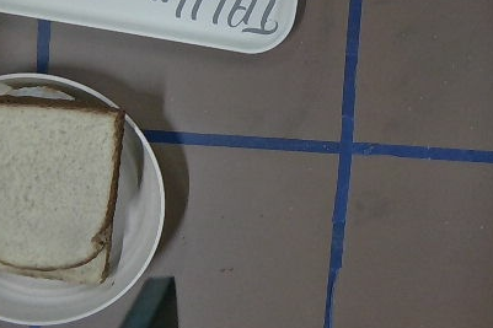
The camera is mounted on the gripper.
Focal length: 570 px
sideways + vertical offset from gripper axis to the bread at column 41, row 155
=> left 0.204 m, down 0.024 m
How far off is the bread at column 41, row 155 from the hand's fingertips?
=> 0.325 m
